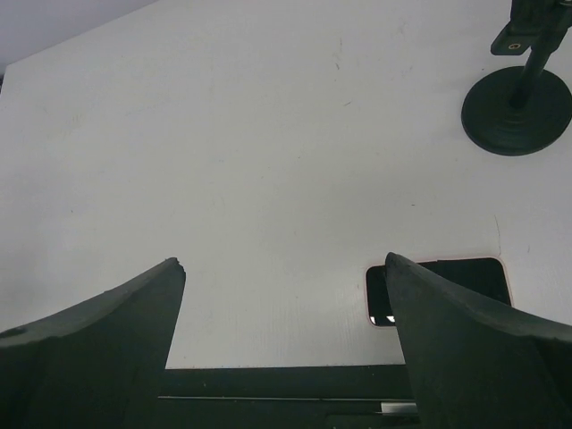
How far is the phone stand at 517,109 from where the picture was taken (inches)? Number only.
15.6

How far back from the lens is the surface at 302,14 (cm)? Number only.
55.2

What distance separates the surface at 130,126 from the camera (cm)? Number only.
62.6

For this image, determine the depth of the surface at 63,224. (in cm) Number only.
62.6

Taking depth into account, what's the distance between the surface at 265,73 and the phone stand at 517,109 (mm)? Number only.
351

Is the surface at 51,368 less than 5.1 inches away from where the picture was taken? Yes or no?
Yes.

